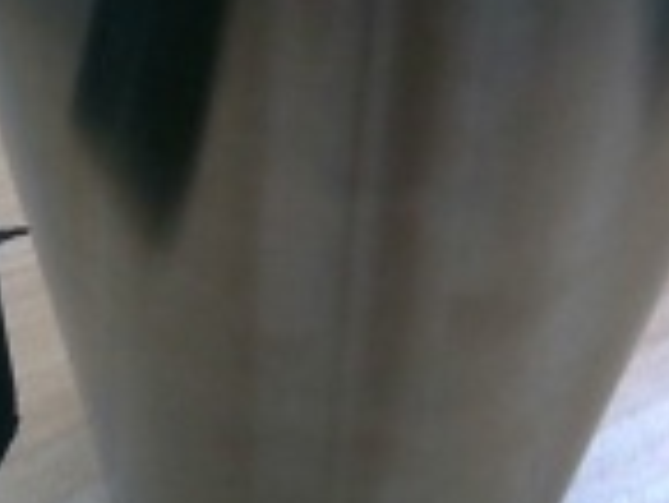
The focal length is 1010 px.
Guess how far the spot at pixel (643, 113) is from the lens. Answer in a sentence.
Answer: The z-distance from the camera to the spot at pixel (643, 113) is 84 mm.
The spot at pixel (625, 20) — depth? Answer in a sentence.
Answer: The photo places the spot at pixel (625, 20) at a depth of 74 mm.
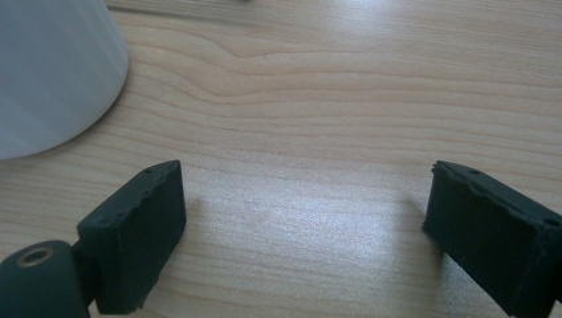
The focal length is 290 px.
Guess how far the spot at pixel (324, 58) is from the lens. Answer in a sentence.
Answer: The z-distance from the camera to the spot at pixel (324, 58) is 140 mm.
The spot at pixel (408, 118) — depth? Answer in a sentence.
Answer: The photo places the spot at pixel (408, 118) at a depth of 123 mm.
